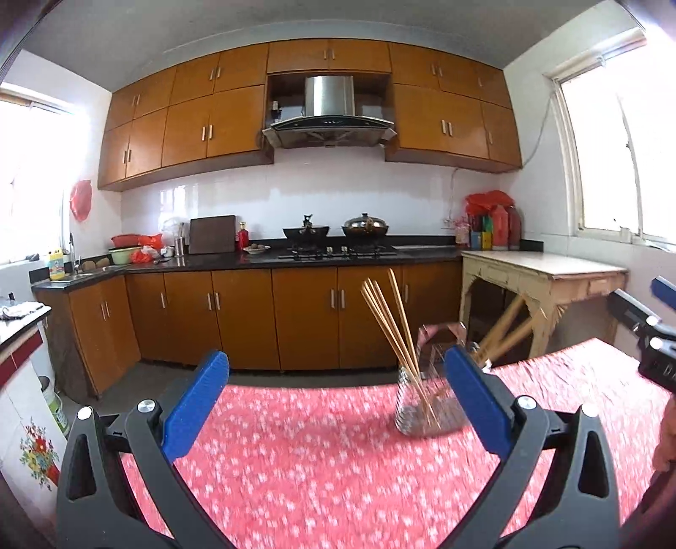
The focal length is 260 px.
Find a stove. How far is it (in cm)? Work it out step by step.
Location: (348, 252)
Edge pixels: (281, 254), (396, 252)
Span in pixels = sqrt((396 - 281)^2 + (254 - 252)^2) = 115 px
Actual span: about 75.2 cm
Distance from the camera = focal length * actual span / span in pixels = 260 * 75.2 / 115 = 170.0 cm
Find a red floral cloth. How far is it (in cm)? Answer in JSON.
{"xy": [285, 468], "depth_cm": 28.5}
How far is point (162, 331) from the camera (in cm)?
146.8
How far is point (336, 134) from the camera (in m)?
1.599
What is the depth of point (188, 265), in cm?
145.0
